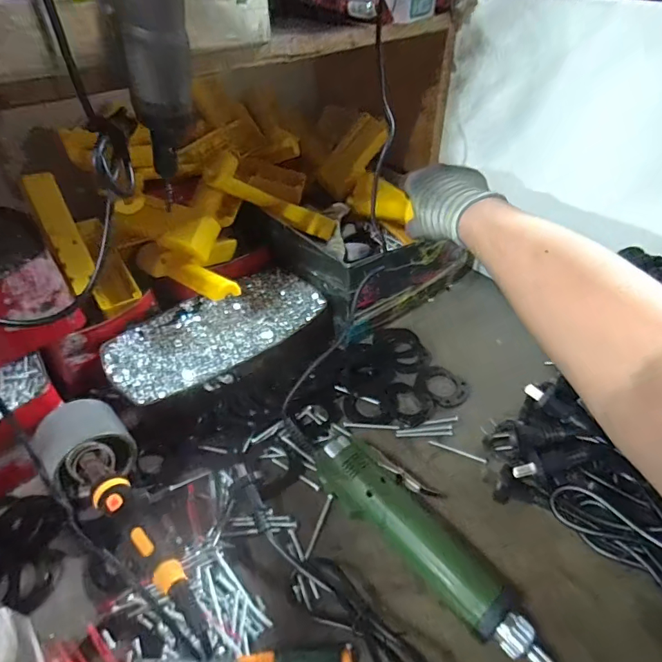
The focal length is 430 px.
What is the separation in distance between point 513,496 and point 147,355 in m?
0.377

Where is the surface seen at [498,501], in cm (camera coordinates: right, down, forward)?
(15.0, 15.2, 38.5)

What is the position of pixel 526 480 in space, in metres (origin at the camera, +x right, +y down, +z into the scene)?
(0.172, 0.132, 0.381)

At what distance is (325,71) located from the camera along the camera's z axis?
66.1cm

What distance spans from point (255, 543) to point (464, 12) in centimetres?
57.5

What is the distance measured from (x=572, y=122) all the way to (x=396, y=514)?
0.446 m

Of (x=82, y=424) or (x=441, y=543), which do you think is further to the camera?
(x=82, y=424)

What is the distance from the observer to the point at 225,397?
1.450 feet

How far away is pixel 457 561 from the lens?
0.323m

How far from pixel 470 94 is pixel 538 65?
0.282ft

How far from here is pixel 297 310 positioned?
0.502 metres

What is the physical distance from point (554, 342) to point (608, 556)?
0.189 m

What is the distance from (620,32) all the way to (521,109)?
106 millimetres

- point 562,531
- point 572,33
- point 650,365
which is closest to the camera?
point 650,365

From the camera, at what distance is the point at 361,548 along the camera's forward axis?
14.25 inches

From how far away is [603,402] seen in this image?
0.271m

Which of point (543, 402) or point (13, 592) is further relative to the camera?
point (543, 402)

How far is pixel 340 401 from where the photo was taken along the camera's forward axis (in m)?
0.469

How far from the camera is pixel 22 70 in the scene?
10.41 inches

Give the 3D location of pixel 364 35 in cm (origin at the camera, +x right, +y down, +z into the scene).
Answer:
(3.2, -28.3, 41.4)

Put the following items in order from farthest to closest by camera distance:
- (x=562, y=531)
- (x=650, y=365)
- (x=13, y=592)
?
(x=562, y=531), (x=13, y=592), (x=650, y=365)

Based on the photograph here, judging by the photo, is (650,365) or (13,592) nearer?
(650,365)

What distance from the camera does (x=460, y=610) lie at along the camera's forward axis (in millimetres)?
305
